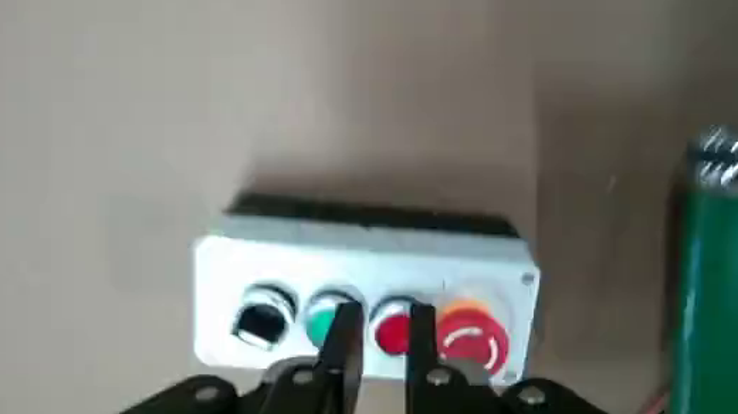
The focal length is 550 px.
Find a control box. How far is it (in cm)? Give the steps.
Position in the image: (365, 264)
Endpoints: (193, 276), (537, 302)
Span in pixels = √((537 - 193)² + (302 - 276)²) = 345 px
Physical span ≈ 17.2 cm
Depth = focal length × physical span / span in pixels = 550 × 17.2 / 345 = 27.4 cm
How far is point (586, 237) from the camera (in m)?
0.34
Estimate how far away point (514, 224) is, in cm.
34.0
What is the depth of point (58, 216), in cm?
32.5
